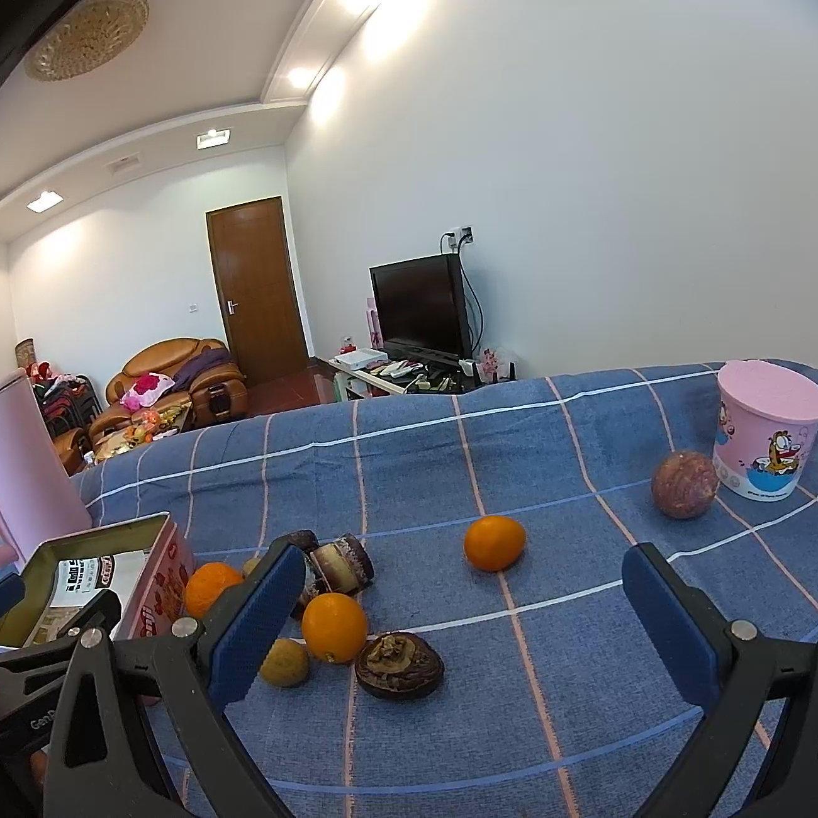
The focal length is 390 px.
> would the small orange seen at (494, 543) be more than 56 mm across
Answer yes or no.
no
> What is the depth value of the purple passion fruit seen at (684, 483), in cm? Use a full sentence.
The purple passion fruit seen at (684, 483) appears at a camera distance of 22.6 cm.
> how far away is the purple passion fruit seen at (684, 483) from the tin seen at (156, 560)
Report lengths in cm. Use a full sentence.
The estimated distance from the purple passion fruit seen at (684, 483) to the tin seen at (156, 560) is 36.6 cm.
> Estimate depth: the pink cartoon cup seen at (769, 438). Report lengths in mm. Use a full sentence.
The camera is separated from the pink cartoon cup seen at (769, 438) by 211 mm.
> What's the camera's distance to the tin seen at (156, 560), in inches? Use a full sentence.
The camera sees the tin seen at (156, 560) at a depth of 7.7 in.
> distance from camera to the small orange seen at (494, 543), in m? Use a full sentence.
The small orange seen at (494, 543) lies at roughly 0.223 m from the camera.
